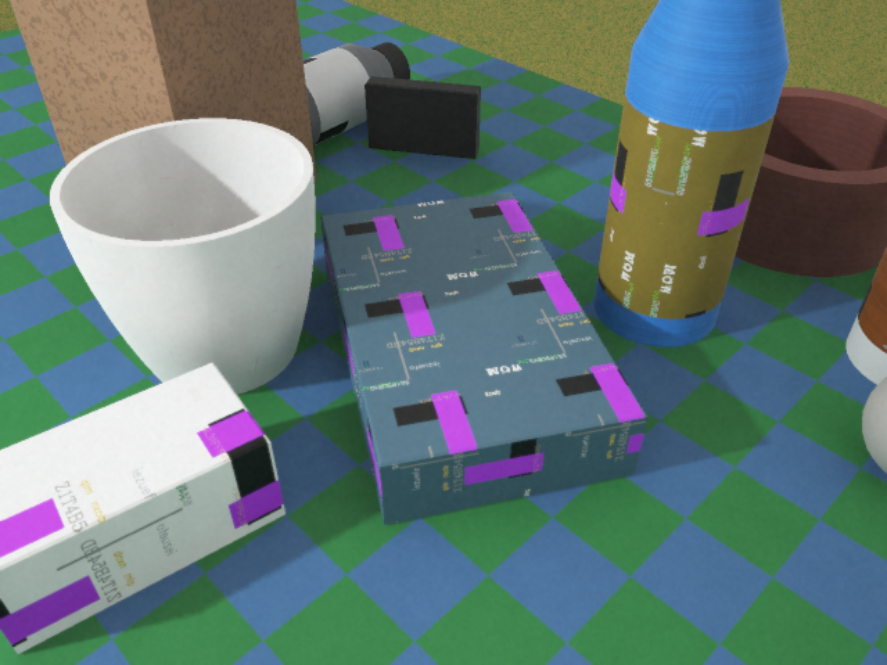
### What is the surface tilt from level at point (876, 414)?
77 deg

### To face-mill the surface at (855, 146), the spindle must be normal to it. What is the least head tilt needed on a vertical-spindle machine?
90 deg

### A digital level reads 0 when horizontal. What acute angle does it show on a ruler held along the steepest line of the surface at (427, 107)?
90 deg

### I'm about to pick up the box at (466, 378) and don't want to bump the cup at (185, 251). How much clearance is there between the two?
0.4 inches

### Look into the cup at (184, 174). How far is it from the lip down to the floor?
3.0 inches

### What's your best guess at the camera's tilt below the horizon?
40 deg

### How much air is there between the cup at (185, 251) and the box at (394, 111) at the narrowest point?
5.4 inches

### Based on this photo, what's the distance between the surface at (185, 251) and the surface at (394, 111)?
8.8 inches

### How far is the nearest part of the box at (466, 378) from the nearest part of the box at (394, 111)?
3.4 inches

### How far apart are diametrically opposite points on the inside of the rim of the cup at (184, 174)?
3.2 inches

